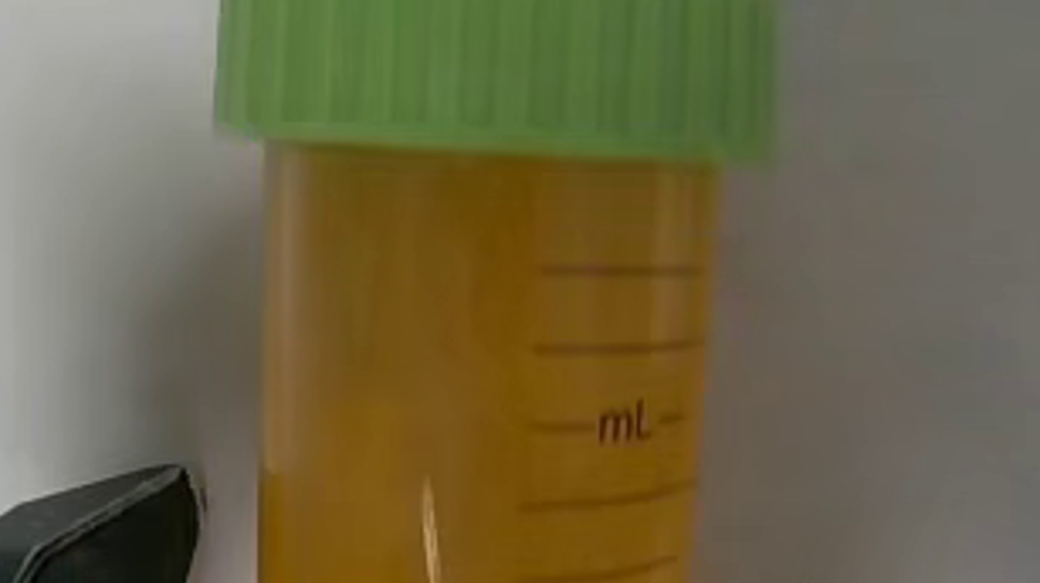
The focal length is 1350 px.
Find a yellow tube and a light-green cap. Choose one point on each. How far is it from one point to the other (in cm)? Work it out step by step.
Yellow tube: at (486, 323), depth ≈ 7.8 cm
Light-green cap: at (516, 38), depth ≈ 7.2 cm
Gap across the image ≈ 1.5 cm
Depth gap = 7.8 − 7.2 = 0.6 cm
Straight-line distance = √(gap across the image² + depth gap²) = √(1.5² + 0.6²) = 1.6 cm
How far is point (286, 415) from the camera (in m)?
0.082
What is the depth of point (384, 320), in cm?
7.8
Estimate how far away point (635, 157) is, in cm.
7.4
